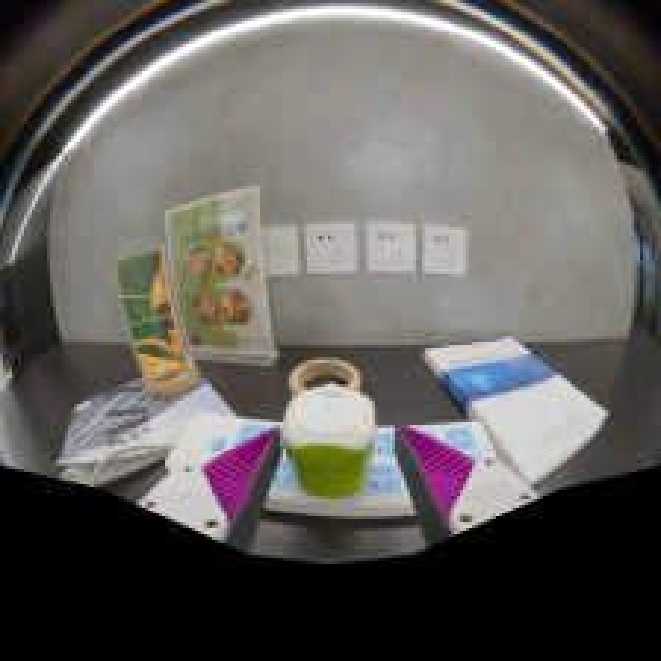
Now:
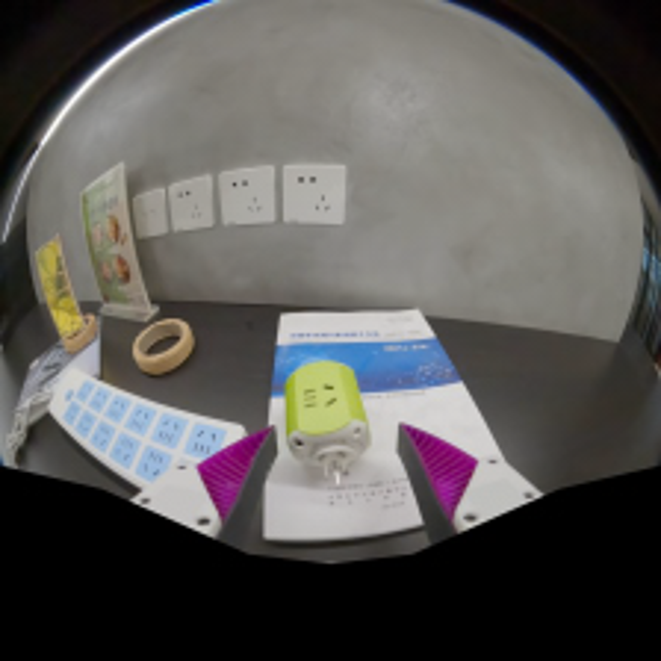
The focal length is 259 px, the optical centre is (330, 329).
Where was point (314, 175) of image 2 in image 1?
[446, 236]
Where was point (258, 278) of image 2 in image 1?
[392, 322]
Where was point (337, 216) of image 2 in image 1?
[461, 269]
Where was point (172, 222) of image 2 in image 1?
[307, 264]
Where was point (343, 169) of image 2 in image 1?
[465, 233]
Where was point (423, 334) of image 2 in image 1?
[523, 352]
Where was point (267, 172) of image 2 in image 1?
[409, 229]
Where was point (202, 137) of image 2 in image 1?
[343, 184]
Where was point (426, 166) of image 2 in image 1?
[511, 231]
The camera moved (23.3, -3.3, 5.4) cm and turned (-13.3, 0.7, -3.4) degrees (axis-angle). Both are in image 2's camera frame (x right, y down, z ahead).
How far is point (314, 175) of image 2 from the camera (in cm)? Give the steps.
Match in image 1: (446, 236)
Lens distortion: too large to triangulate
Depth ≈ 30.7 cm
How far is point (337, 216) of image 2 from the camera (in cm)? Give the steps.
Match in image 1: (461, 269)
Lens distortion: too large to triangulate
Depth ≈ 34.0 cm
